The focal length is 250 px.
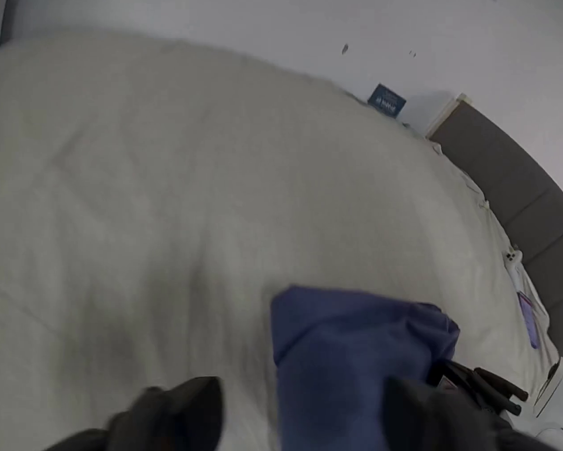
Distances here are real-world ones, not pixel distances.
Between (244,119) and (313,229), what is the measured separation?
0.217m

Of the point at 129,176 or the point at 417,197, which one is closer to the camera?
the point at 129,176

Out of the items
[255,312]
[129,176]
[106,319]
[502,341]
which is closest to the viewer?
[106,319]

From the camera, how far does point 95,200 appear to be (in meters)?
0.183

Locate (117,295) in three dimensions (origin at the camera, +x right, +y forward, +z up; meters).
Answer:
(-0.112, 0.143, -0.042)

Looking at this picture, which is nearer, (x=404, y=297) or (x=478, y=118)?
(x=404, y=297)

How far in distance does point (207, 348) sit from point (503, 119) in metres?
1.785

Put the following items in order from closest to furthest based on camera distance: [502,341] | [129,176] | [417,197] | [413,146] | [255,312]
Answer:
1. [255,312]
2. [129,176]
3. [502,341]
4. [417,197]
5. [413,146]

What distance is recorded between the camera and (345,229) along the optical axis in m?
0.294

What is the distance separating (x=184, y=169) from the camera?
0.249 m

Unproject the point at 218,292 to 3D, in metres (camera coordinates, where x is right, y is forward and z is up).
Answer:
(-0.048, 0.179, -0.048)

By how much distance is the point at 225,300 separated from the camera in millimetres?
178

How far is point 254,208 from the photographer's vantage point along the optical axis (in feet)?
0.831

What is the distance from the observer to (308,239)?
257 millimetres

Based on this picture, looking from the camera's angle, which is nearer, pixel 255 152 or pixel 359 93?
pixel 255 152

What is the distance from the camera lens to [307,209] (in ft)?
0.941

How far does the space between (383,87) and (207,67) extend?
0.845 m

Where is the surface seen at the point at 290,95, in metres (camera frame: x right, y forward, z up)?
(0.016, 0.561, 0.314)

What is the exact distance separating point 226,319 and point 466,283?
414mm

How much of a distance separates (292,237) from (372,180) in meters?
0.239

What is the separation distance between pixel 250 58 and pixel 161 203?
76.0cm

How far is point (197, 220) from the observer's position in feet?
0.704

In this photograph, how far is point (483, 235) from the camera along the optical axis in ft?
1.747
